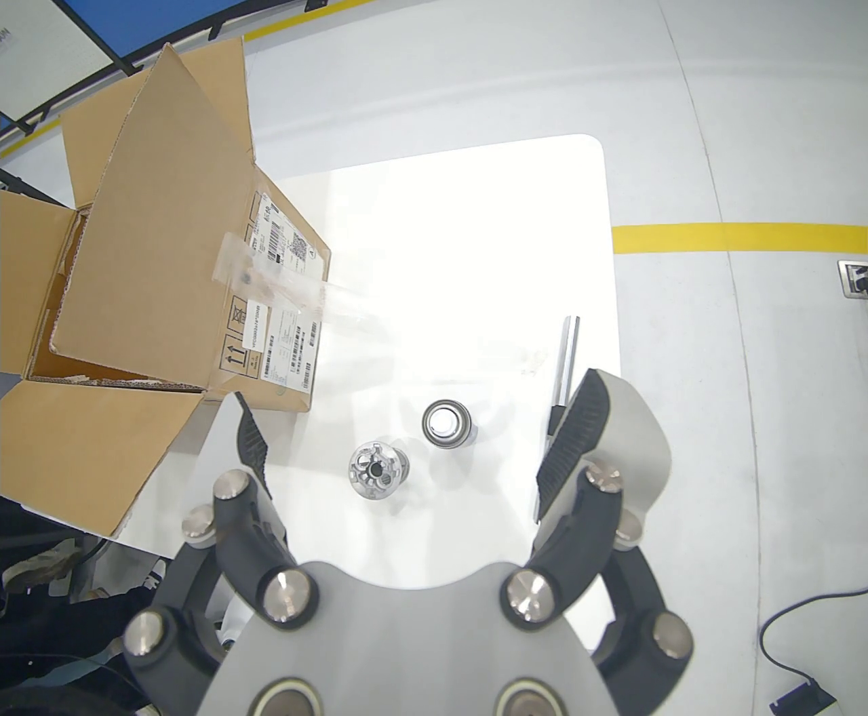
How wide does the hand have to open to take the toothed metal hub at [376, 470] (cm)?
~5.7 centimetres

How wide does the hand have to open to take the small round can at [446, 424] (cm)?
~4.2 centimetres

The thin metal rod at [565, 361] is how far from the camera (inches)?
~14.2 inches

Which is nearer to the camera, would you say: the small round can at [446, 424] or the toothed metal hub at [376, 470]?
the small round can

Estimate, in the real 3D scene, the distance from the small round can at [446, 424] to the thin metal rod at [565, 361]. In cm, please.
~17.2 centimetres

